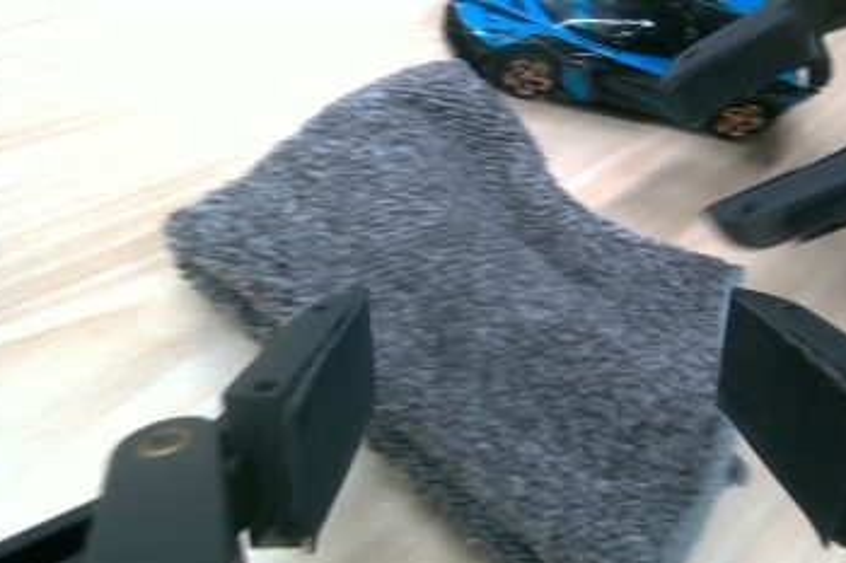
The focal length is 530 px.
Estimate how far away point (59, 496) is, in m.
0.118
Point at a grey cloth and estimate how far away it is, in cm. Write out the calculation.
Position in the image: (549, 424)
Opposite edges: (303, 128), (711, 505)
Apparent size = √((711 − 303)² + (505 − 128)²) = 556 px
Real size ≈ 14.3 cm
Distance from the camera = focal length × real size / apparent size = 530 × 14.3 / 556 = 13.6 cm
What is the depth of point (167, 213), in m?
0.152
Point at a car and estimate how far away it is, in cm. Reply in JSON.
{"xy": [576, 51], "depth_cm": 19.0}
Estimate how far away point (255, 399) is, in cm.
6.4
